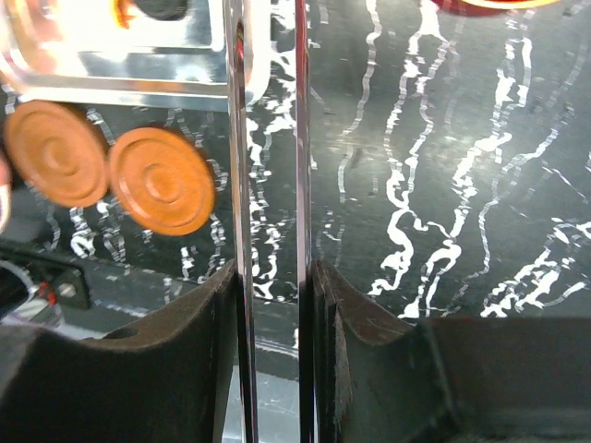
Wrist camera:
Would the NumPy slice img[:, img.shape[1] // 2:] include the part of the steel tray located at (x=66, y=50)?

No

For a narrow frame that holds only half the photo, left or right, which half should go in so the brown saucer located at (x=161, y=179) is excluded?

Right

To reach the brown saucer located at (x=161, y=179) from the image centre, should the gripper move towards or away from the image's right edge?

Away from

